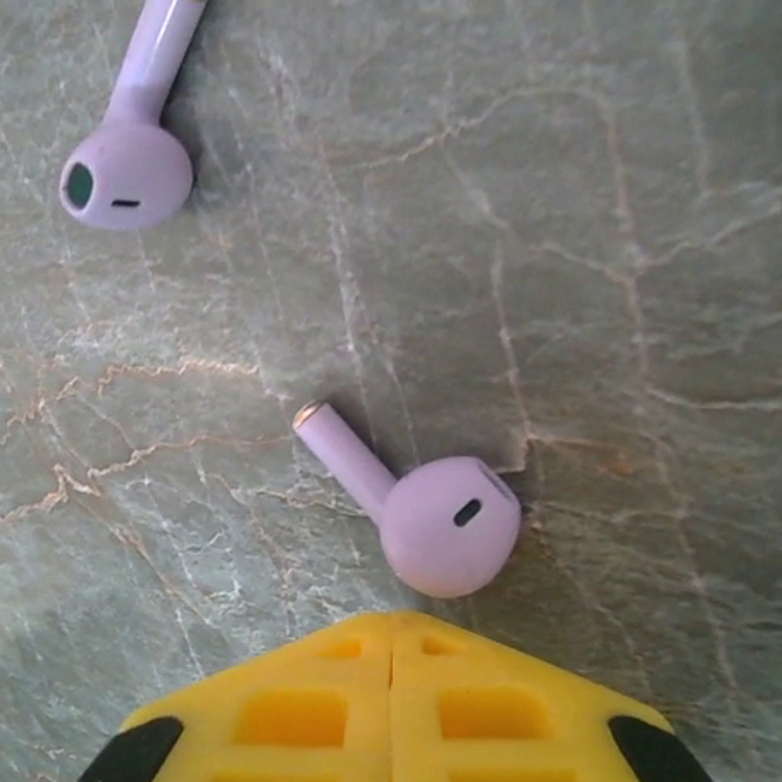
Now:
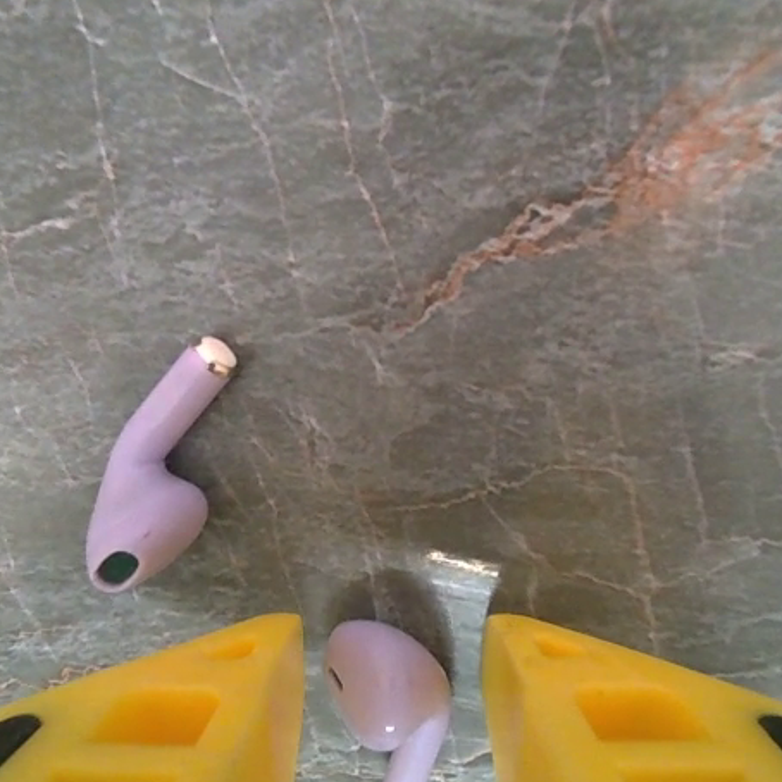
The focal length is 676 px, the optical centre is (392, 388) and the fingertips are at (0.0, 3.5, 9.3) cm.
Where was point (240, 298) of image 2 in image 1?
out of view
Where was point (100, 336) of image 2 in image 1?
out of view
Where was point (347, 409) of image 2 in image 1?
[308, 41]
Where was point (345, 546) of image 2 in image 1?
[313, 219]
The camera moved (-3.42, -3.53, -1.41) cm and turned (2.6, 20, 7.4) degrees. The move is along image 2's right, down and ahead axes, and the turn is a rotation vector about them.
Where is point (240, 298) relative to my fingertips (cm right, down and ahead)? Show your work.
Match in image 1: out of view, so can't triangulate
Estimated depth ≈ 8.0 cm
Right of the camera = (x - centre x) · depth / focal length = (240 - 392) · 8.0 / 676 = -1.8 cm
Down from the camera = (y - centre y) · depth / focal length = (298 - 388) · 8.0 / 676 = -1.1 cm
From the fingertips = (right, down, depth) - fingertips = (-1.8, -1.1, 8.0) - (0.0, 3.5, 9.3) = (-1.8, -4.6, -1.3) cm
Between the fingers? no
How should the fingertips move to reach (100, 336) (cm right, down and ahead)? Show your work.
Match in image 1: out of view, so can't triangulate
Estimated depth ≈ 8.6 cm
Right of the camera = (x - centre x) · depth / focal length = (100 - 392) · 8.6 / 676 = -3.7 cm
Down from the camera = (y - centre y) · depth / focal length = (336 - 388) · 8.6 / 676 = -0.7 cm
From the fingertips = (right, down, depth) - fingertips = (-3.7, -0.7, 8.6) - (0.0, 3.5, 9.3) = (-3.7, -4.2, -0.7) cm
Between the fingers? no
